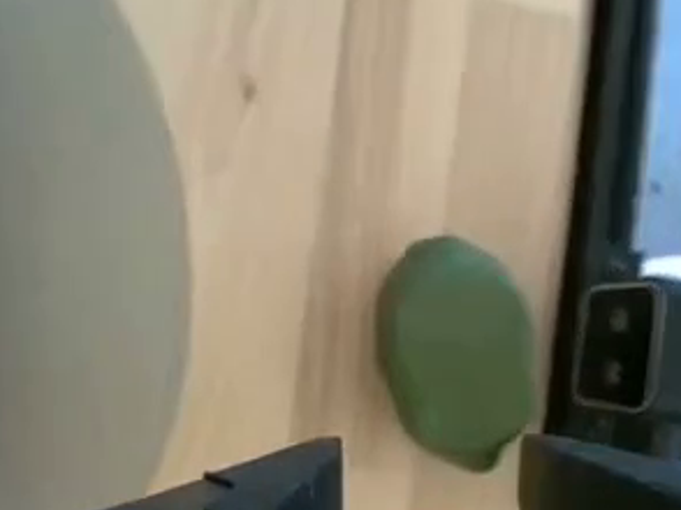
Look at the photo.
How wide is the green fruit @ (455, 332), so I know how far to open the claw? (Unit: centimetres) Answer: 5.2 centimetres or so.
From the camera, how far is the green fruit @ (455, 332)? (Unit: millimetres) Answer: About 246 millimetres.
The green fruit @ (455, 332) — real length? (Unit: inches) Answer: Somewhere around 2.9 inches.
